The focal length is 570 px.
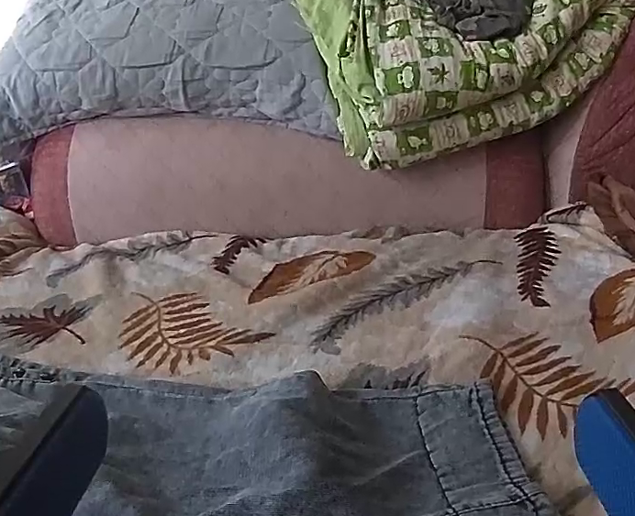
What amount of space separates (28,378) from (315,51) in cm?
53.9

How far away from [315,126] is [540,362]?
1.432 feet

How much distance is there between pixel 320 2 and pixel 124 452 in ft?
2.03

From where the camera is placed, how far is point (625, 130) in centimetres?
73.9

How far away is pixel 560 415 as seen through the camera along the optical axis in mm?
429

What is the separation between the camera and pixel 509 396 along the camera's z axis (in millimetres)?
459

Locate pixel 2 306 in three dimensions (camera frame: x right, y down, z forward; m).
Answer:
(-0.392, 0.065, 0.624)

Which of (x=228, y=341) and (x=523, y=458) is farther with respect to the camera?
(x=228, y=341)

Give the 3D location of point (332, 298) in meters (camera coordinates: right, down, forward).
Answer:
(0.017, 0.045, 0.625)

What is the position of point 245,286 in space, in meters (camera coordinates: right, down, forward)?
(-0.085, 0.034, 0.667)

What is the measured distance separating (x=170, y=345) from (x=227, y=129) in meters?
0.35

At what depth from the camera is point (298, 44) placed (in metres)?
0.73

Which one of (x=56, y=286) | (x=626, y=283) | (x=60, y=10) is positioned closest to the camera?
(x=626, y=283)

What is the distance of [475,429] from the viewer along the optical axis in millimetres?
416

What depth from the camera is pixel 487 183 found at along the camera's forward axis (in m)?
0.78

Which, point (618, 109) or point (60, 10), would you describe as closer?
point (618, 109)

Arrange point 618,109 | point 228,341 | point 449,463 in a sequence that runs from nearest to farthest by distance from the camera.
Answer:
1. point 449,463
2. point 228,341
3. point 618,109

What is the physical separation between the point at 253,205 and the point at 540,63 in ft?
1.45

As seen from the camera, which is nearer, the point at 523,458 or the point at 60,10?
the point at 523,458

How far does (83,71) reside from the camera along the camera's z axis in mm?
748

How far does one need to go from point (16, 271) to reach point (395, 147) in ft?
1.81

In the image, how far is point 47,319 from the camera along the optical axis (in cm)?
60.1

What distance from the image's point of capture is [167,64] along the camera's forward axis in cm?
73.9
